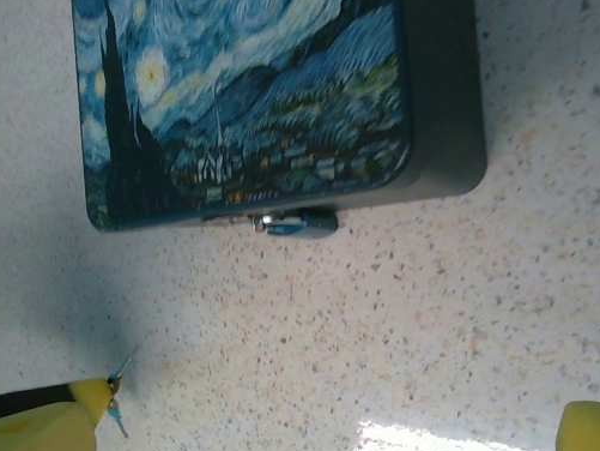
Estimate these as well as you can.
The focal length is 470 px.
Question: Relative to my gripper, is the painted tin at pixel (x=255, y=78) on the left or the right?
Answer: Left

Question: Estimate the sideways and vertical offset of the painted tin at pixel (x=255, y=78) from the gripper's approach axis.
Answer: 2.2 cm left, 5.4 cm up

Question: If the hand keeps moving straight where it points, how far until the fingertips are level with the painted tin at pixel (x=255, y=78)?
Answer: Approx. 9.9 cm

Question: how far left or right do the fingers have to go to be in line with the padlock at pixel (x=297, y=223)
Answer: 1.1 cm left

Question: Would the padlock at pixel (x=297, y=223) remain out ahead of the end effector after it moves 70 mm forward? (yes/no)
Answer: Yes

